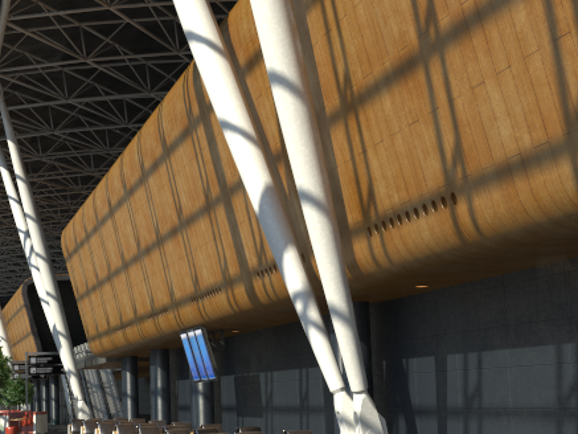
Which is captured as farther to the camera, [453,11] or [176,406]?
[176,406]

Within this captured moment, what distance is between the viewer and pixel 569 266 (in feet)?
49.7

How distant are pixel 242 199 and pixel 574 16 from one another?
37.1 ft

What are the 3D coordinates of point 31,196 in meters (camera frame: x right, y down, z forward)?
(-10.56, -0.85, 47.14)

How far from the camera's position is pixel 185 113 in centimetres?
2375

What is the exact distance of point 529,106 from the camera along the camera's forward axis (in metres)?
12.0

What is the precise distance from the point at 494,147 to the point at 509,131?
41cm

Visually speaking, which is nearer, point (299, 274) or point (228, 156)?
point (299, 274)

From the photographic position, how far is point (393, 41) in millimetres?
14401

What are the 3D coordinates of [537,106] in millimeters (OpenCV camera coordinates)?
(2438, -1081, 11852)

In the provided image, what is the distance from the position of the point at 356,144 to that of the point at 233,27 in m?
4.70

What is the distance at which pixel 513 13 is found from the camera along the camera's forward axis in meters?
11.9

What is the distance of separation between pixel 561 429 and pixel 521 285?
6.87 ft

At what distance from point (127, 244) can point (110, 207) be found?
63.1 inches

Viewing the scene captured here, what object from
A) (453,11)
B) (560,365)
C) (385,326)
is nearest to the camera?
(453,11)

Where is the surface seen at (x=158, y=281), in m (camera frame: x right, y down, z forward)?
(-3.41, 1.67, 30.15)

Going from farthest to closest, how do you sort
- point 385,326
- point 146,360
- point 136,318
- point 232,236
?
point 146,360, point 136,318, point 232,236, point 385,326

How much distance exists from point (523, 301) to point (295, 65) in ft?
14.8

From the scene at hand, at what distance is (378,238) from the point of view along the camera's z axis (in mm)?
16232

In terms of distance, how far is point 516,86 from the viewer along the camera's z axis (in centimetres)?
1212

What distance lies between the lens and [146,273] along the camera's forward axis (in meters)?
31.3

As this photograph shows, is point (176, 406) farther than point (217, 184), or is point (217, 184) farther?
point (176, 406)

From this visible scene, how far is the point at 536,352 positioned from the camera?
15.9m
